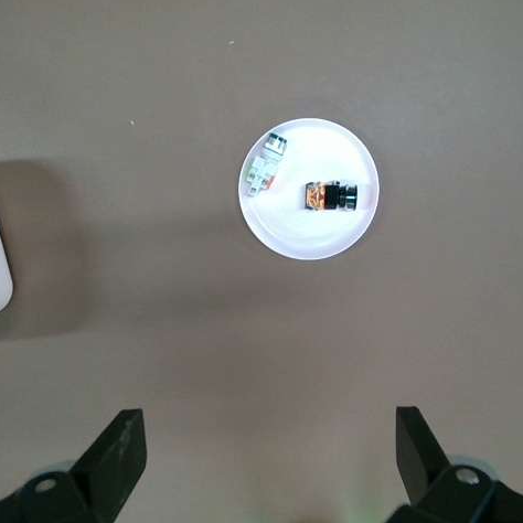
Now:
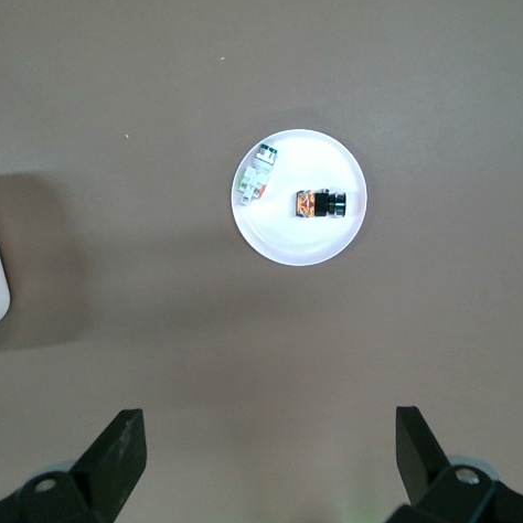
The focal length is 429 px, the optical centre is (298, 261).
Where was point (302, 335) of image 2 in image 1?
[309, 331]
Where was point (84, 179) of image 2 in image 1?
[88, 166]
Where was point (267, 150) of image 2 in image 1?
[276, 140]
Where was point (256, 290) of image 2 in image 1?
[263, 284]
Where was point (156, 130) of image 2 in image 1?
[162, 117]
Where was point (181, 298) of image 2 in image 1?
[186, 290]
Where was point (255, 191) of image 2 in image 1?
[263, 182]
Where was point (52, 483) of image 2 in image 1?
on the gripper
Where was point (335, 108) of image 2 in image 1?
[349, 97]
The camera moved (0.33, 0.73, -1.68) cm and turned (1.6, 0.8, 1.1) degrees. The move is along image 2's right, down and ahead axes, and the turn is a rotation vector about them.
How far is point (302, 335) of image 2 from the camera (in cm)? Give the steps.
In image 1: (309, 331)
Lens distortion: small
Corrected for the turn = (309, 331) rotated by (-1.6, -0.8, -1.1) degrees = (305, 343)
Disparity in y = 343 - 335 = 8 px, too small to triangulate
Estimated depth ≈ 63.7 cm
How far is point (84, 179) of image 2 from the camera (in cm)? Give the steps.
In image 1: (88, 166)
Lens distortion: small
Corrected for the turn = (88, 166) rotated by (-1.6, -0.8, -1.1) degrees = (80, 182)
Disparity in x = 80 - 84 = -4 px, too small to triangulate
Estimated depth ≈ 59.8 cm
